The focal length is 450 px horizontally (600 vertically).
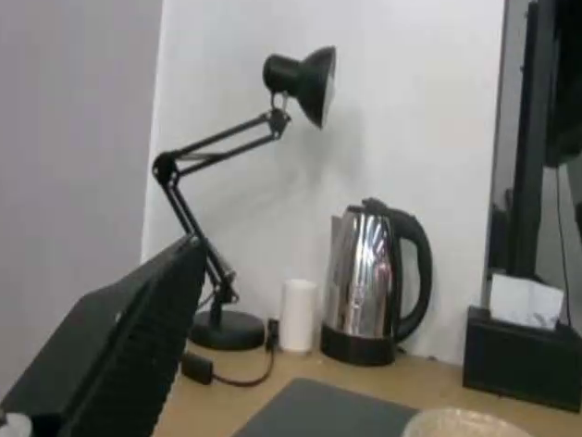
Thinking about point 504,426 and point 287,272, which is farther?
point 287,272

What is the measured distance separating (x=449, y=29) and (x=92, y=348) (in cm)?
93.7

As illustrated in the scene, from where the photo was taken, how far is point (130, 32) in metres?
1.118

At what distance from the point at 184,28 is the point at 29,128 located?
40.9cm

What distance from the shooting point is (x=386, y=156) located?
0.949 metres

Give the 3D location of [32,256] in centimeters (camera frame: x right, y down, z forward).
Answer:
(-51.6, 5.7, 98.3)

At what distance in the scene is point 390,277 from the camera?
836 mm

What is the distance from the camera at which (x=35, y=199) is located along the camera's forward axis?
0.969 metres

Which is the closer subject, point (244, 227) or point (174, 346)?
point (174, 346)

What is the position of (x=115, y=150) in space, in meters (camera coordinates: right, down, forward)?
(-0.411, -0.122, 1.123)

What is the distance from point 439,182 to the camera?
900 millimetres

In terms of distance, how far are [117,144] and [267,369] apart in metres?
0.612

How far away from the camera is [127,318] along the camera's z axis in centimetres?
9.1

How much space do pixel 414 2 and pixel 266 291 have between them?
0.587 meters

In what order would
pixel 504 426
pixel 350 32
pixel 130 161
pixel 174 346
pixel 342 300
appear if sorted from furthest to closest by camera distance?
pixel 130 161, pixel 350 32, pixel 342 300, pixel 504 426, pixel 174 346

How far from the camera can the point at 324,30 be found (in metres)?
1.013

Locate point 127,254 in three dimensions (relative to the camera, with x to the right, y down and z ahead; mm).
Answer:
(-402, 66, 1187)

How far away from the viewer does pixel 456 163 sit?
2.904 ft

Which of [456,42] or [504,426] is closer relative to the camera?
[504,426]

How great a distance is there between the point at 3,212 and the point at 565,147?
118.4 centimetres

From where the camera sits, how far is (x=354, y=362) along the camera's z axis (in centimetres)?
82.6

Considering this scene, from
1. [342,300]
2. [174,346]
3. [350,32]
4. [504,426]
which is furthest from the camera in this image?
[350,32]

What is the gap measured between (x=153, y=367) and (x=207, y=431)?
0.504 metres
